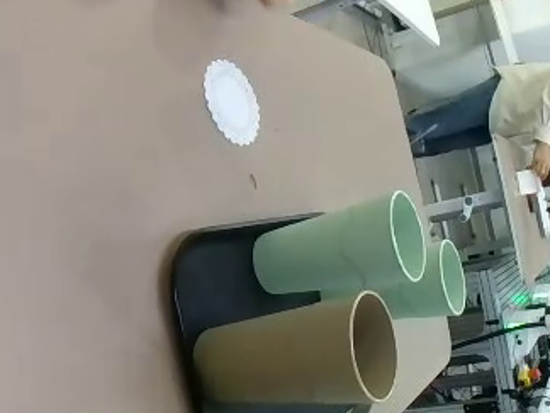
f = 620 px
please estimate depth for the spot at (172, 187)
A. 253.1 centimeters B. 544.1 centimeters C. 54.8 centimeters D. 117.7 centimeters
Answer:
C
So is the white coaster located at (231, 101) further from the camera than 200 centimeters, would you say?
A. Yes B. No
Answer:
B
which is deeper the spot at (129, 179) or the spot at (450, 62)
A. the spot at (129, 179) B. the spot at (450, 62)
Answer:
B
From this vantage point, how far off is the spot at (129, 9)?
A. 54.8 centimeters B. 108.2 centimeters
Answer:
A
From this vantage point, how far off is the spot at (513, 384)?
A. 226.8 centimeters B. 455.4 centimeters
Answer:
A
